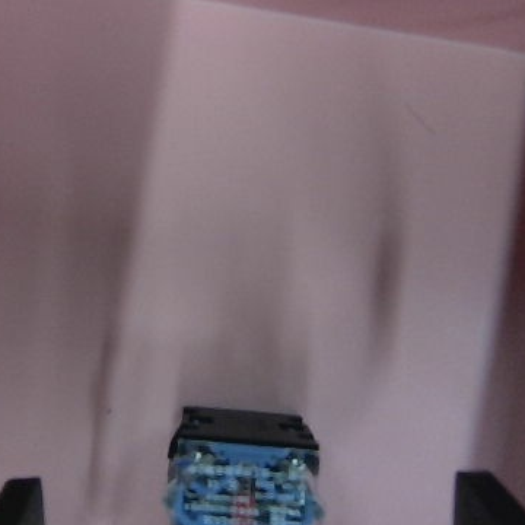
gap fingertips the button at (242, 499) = 0.008 meters
